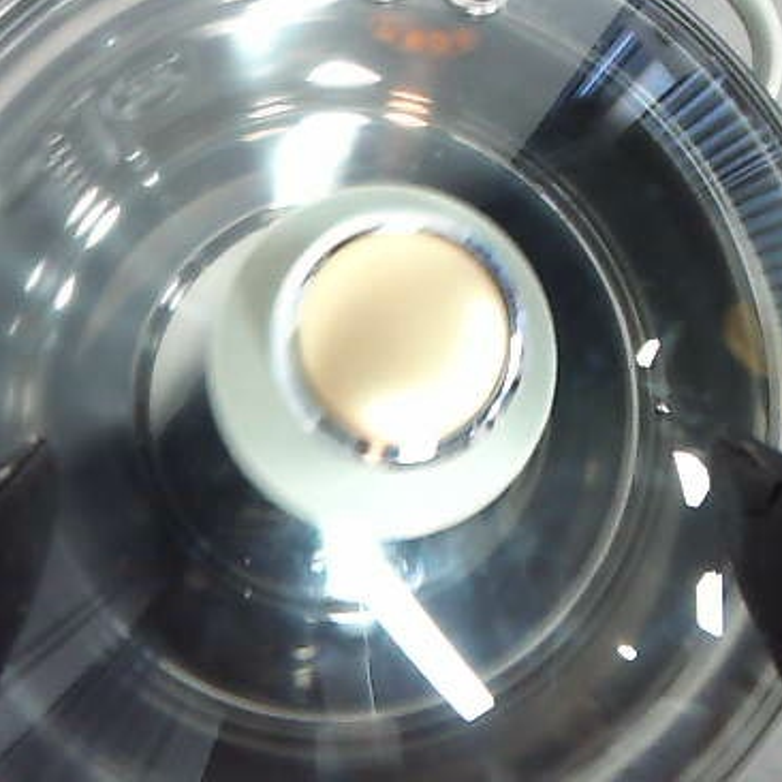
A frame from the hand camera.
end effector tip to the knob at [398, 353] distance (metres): 0.043
